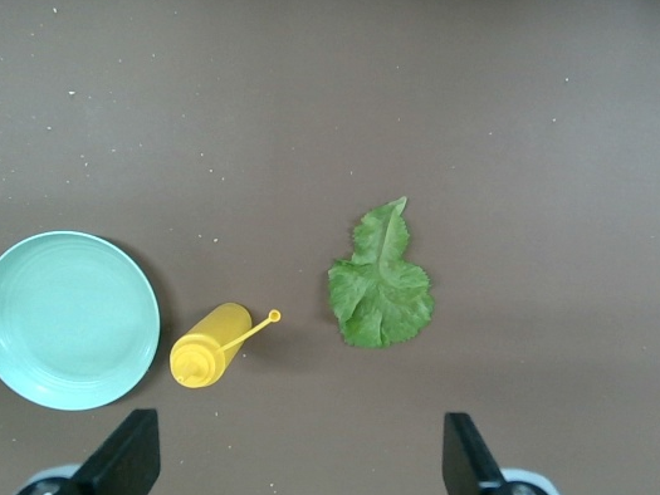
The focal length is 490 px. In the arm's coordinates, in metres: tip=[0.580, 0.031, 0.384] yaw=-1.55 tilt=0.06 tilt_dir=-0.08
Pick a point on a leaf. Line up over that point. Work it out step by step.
Leaf: at (380, 300)
Spot straight below the gripper: (323, 281)
Error right in the picture: about 0.062 m
Error up in the picture: about -0.019 m
Picture right, in the arm's axes = (cos(yaw), sin(yaw)) = (cos(-1.55), sin(-1.55)) = (0.021, -1.000)
Picture up, in the arm's axes = (-sin(yaw), cos(yaw)) = (1.000, 0.021)
Move = error right * picture right + error up * picture up = 0.062 * (0.021, -1.000) + (-0.019) * (1.000, 0.021) = (-0.018, -0.062) m
Target = tip + move = (0.580, 0.031) + (-0.018, -0.062) = (0.562, -0.031) m
Length of the move = sqrt((-0.018)^2 + (-0.062)^2) = 0.065 m
Lined up before the move (within 0.02 m)? 0.065 >= 0.02, so no
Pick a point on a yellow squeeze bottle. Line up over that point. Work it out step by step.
Yellow squeeze bottle: at (204, 352)
Spot straight below the gripper: (323, 281)
Error right in the picture: about -0.095 m
Error up in the picture: about -0.038 m
Picture right, in the arm's axes = (cos(yaw), sin(yaw)) = (cos(-1.55), sin(-1.55)) = (0.021, -1.000)
Picture up, in the arm's axes = (-sin(yaw), cos(yaw)) = (1.000, 0.021)
Move = error right * picture right + error up * picture up = -0.095 * (0.021, -1.000) + (-0.038) * (1.000, 0.021) = (-0.040, 0.094) m
Target = tip + move = (0.580, 0.031) + (-0.040, 0.094) = (0.540, 0.125) m
Length of the move = sqrt((-0.040)^2 + 0.094^2) = 0.102 m
Lined up before the move (within 0.02 m)? 0.102 >= 0.02, so no
